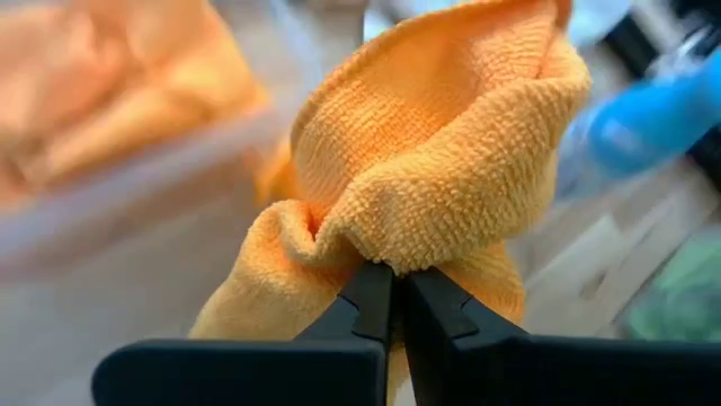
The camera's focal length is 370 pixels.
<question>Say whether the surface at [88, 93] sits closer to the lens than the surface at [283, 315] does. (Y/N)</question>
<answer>N.</answer>
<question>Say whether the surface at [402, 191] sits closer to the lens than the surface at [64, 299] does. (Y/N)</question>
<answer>Y.</answer>
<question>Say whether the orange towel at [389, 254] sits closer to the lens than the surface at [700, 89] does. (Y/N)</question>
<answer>Y.</answer>
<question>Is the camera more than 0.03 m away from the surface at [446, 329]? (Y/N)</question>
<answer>Y.</answer>
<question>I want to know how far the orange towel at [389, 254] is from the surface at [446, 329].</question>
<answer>Around 0.033 m.</answer>
